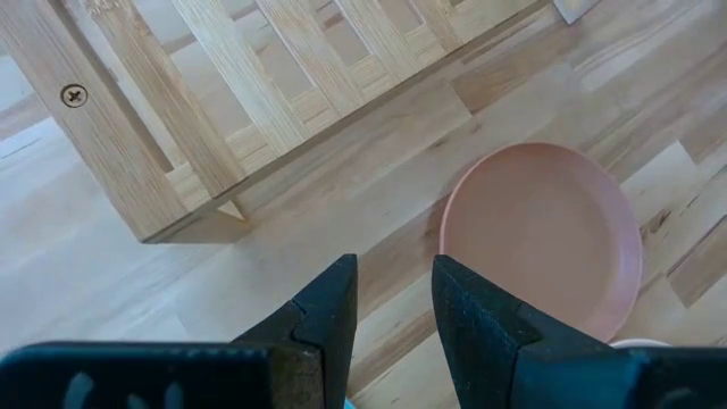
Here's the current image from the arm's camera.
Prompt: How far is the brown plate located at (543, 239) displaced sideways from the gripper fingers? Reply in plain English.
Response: With respect to the gripper tips, the lateral displacement of the brown plate located at (543, 239) is 15.1 centimetres right.

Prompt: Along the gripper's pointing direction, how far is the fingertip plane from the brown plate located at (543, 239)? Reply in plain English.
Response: The remaining forward travel before the fingers are even with the brown plate located at (543, 239) is 20.8 centimetres.

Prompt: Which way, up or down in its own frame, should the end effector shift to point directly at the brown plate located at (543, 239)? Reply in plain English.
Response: To aim directly at the brown plate located at (543, 239), the end effector must shift, in its own frame, down.

